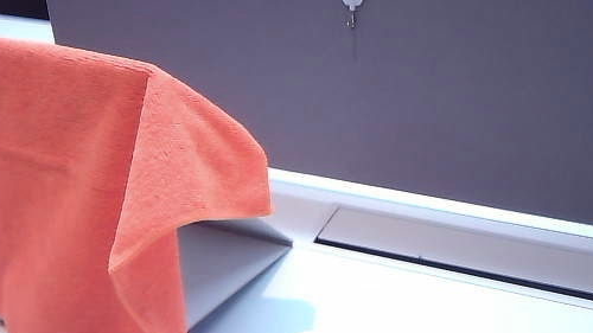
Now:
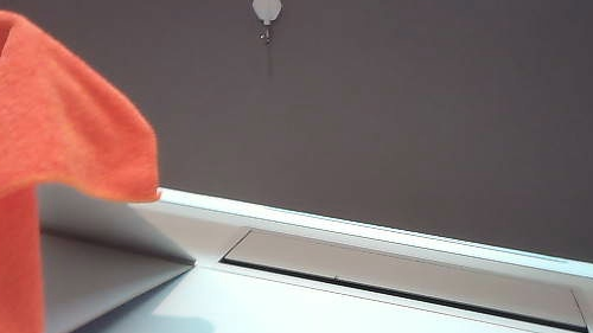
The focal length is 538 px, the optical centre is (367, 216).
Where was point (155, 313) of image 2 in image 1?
[265, 295]
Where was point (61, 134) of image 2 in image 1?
[196, 174]
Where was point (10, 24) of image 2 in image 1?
[146, 74]
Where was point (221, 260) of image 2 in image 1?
[315, 239]
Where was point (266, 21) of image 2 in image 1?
[351, 7]
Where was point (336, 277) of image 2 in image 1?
[420, 257]
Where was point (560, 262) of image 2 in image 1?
out of view
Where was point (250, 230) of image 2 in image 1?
[339, 207]
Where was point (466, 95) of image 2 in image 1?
[552, 74]
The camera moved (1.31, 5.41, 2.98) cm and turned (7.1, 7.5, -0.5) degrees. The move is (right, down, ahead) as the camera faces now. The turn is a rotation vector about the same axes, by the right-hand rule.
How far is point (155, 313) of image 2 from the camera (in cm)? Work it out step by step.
Match in image 1: (265, 295)
Lens distortion: small
Corrected for the turn = (265, 295) rotated by (-7.1, -7.5, 0.5) degrees = (185, 368)
Disparity in y = 368 - 313 = 55 px
Pixels from centre = 368 - 216 = 152 px
Depth = (focal length * move down - pixels from centre * move ahead) / disparity = (538 * 5.41 - 152 * 2.98) / 55 = (2910.58 - 452.96) / 55 = 2457.62 / 55 = 44.7 cm
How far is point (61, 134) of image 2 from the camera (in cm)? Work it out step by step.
Match in image 1: (196, 174)
Lens distortion: small
Corrected for the turn = (196, 174) rotated by (-7.1, -7.5, 0.5) degrees = (115, 239)
Disparity in y = 239 - 134 = 105 px
Pixels from centre = 239 - 216 = 23 px
Depth = (focal length * move down - pixels from centre * move ahead) / disparity = (538 * 5.41 - 23 * 2.98) / 105 = (2910.58 - 68.54) / 105 = 2842.04 / 105 = 27.1 cm
